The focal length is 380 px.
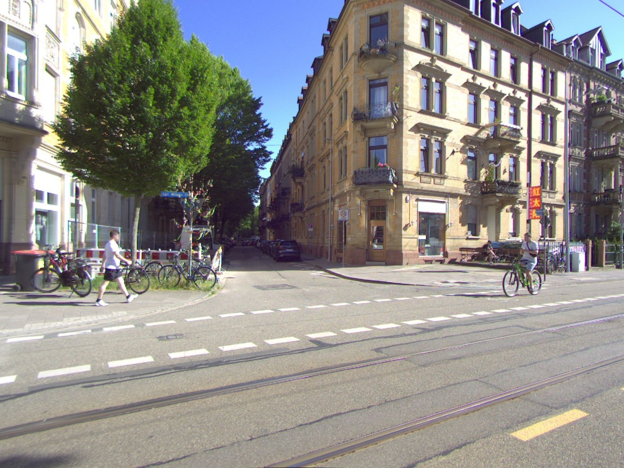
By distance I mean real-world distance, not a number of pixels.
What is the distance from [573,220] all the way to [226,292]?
3414cm

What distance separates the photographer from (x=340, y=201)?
25994 mm

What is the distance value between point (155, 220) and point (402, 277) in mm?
29560

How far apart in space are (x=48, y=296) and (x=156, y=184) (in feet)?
19.0

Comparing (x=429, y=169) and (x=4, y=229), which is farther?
(x=429, y=169)

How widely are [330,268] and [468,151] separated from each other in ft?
45.2

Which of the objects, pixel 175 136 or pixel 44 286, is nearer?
pixel 44 286

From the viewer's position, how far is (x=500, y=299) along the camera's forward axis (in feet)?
30.5

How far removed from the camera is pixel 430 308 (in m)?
7.99

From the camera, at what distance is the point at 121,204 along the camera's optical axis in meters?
26.8

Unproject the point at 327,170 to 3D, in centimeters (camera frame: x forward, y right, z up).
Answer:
(3096, 121, 493)

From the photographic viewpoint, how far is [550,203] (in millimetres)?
31203

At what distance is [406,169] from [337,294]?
48.2ft

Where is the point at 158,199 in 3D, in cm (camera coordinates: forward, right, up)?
(3885, -1569, 344)

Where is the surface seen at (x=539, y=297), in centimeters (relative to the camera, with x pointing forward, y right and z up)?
(977, 566, -152)

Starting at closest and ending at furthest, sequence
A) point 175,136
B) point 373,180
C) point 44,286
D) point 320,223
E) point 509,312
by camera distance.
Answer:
point 509,312, point 44,286, point 175,136, point 373,180, point 320,223

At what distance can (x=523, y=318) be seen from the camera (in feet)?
23.8

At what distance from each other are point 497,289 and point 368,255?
11941 mm

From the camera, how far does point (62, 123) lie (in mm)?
10930

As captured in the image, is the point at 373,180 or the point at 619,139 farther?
the point at 619,139

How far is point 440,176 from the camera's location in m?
24.2

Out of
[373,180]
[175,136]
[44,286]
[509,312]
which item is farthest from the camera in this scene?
[373,180]

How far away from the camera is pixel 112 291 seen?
905cm
